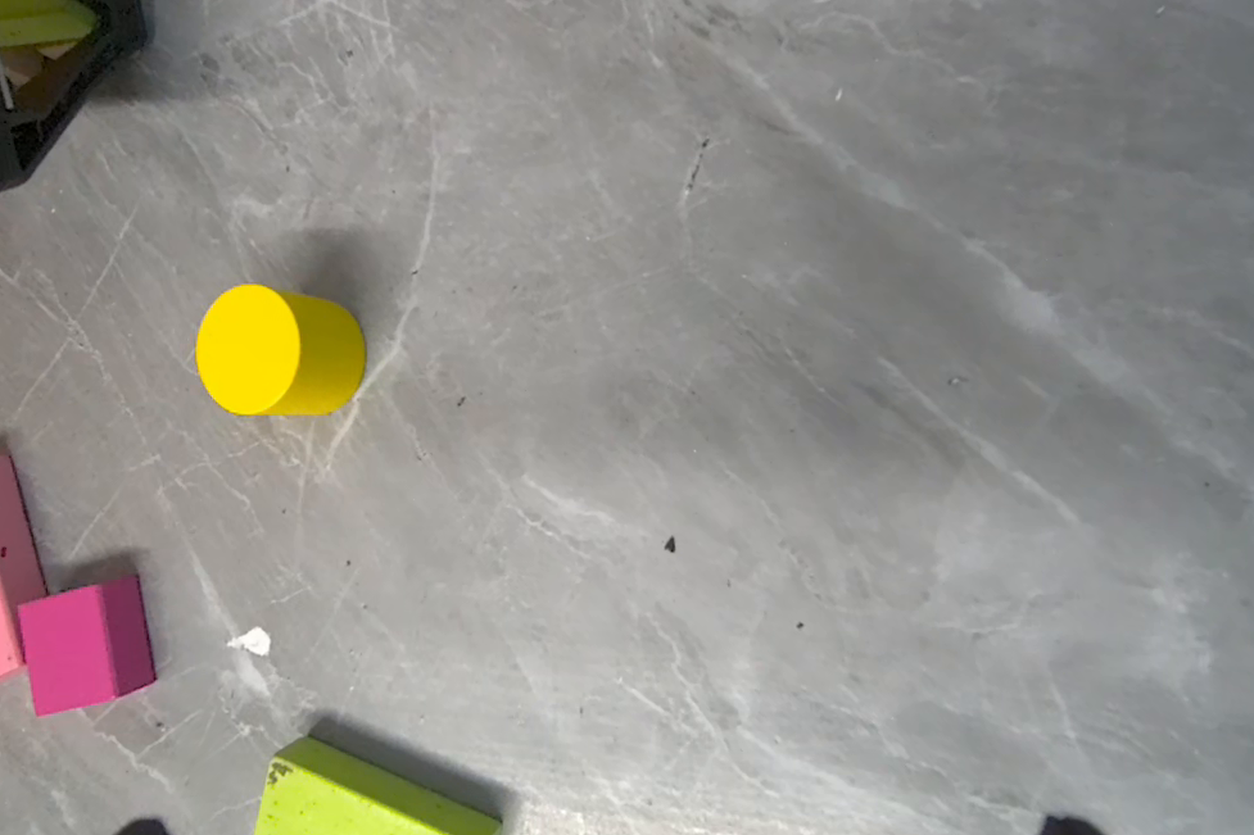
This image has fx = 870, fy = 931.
Verify: width of the smooth yellow cylinder > 1.3 centimetres? True or false?
Answer: true
What distance is the smooth yellow cylinder from the camera at? Roughly is fine. Don't use digits.
Answer: twenty-one centimetres
Give the 3D distance separating the smooth yellow cylinder at (x=280, y=352) and the marbled table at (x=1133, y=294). Roughly is fine. Don't use digits.
Answer: nineteen centimetres
